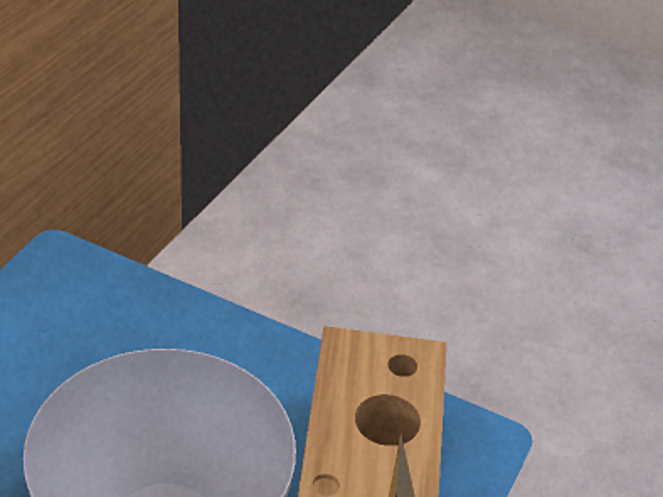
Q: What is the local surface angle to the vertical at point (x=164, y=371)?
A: 12 deg
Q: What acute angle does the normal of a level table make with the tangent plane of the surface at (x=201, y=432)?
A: 38 deg
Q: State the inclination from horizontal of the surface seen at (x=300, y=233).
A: 0 deg
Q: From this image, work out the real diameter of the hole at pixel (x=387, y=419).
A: 4.3 cm
